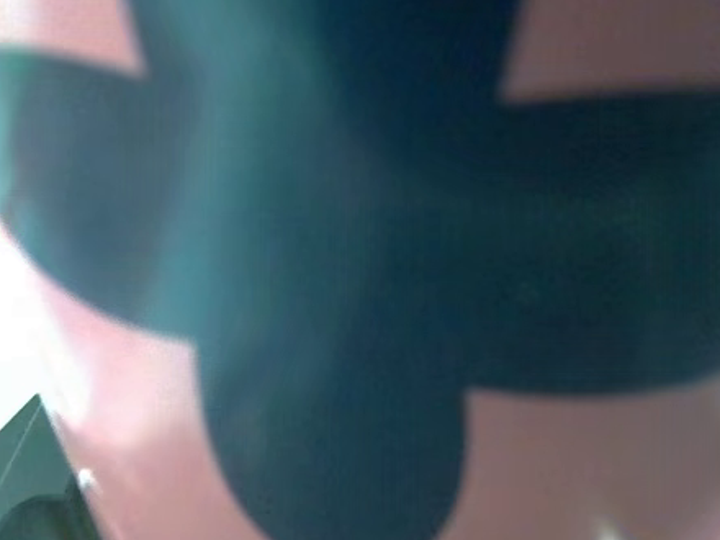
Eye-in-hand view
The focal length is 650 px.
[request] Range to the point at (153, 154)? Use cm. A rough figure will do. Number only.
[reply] 10
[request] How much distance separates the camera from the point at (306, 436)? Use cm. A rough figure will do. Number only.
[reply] 9
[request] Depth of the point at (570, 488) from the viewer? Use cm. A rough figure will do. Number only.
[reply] 10
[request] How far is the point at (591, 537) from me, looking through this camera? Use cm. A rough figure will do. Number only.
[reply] 10
